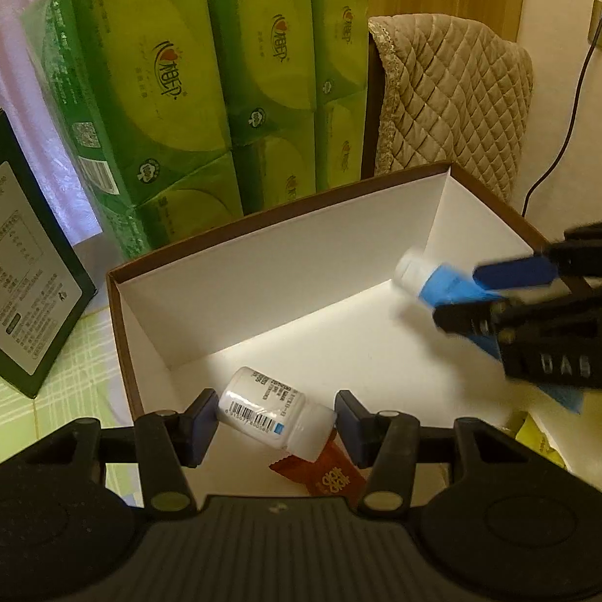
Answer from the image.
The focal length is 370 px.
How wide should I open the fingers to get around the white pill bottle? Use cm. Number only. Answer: 2.6
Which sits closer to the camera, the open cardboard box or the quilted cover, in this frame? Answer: open cardboard box
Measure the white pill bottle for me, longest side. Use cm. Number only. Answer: 4.6
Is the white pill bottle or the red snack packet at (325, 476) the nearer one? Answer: white pill bottle
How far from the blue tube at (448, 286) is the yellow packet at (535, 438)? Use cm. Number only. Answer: 14.4
